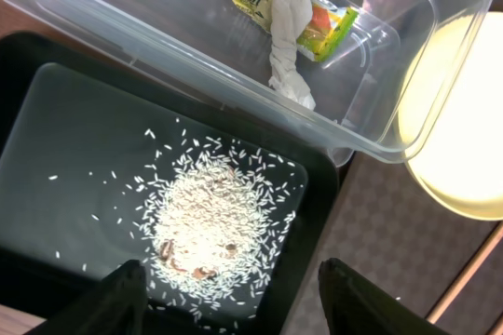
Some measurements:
Operator: Looking at the image, how far left or right of the fingertips is the yellow plate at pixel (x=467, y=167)?
Robot: 0.226 m to the right, more or less.
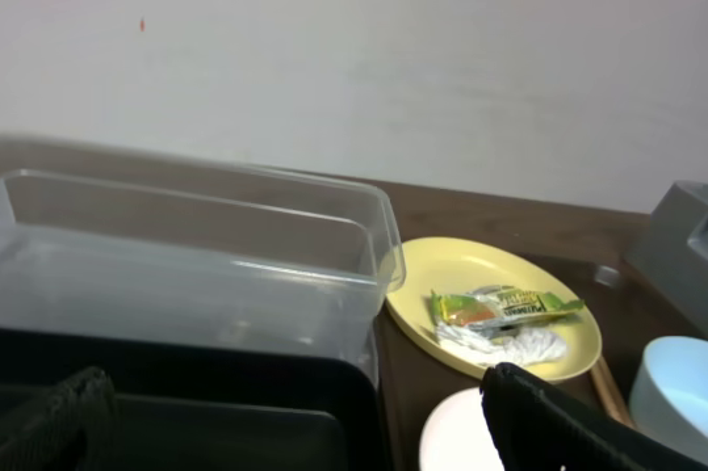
Operator: Looking at the image, how far left or right of the fingertips is the yellow plate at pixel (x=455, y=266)?
Robot: 0.160 m to the right, more or less.
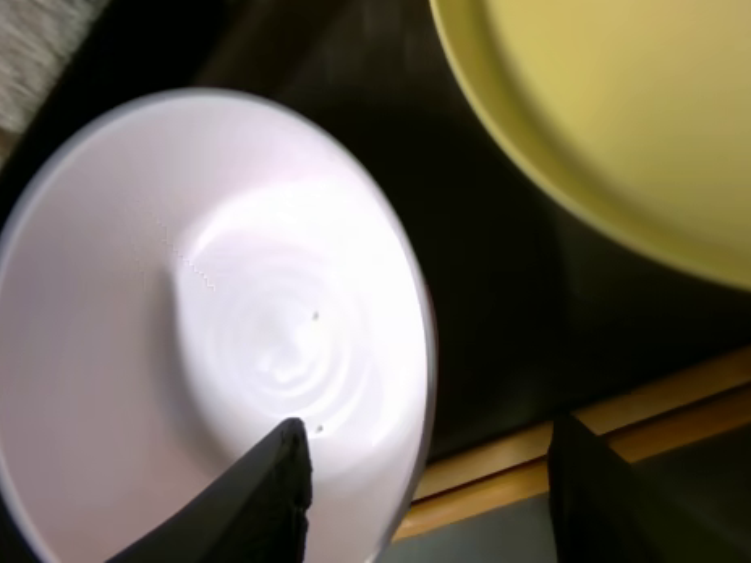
Operator: Looking at the image, how far left or right of the fingertips is the yellow plate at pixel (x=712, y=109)?
Robot: 0.071 m to the right, more or less.
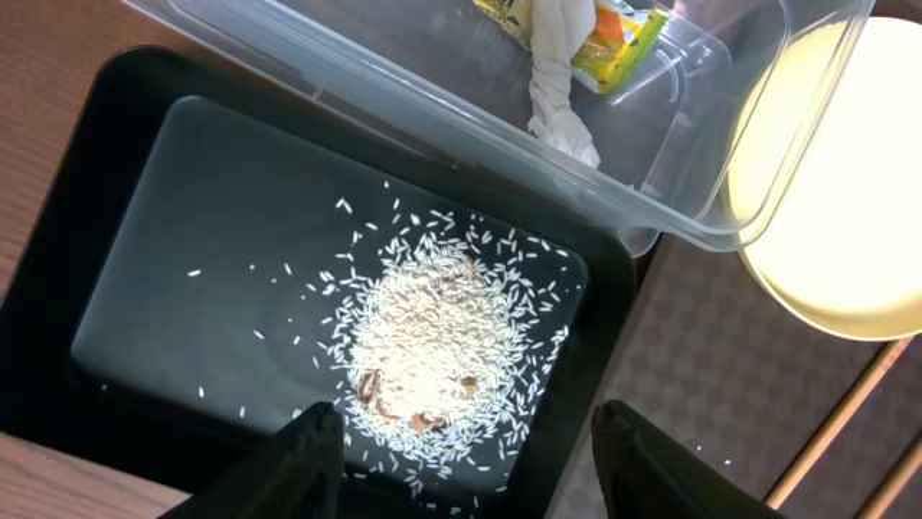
Operator: Looking at the image, how far left or right of the fingertips is the yellow plate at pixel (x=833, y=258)?
Robot: 0.227 m to the right, more or less.
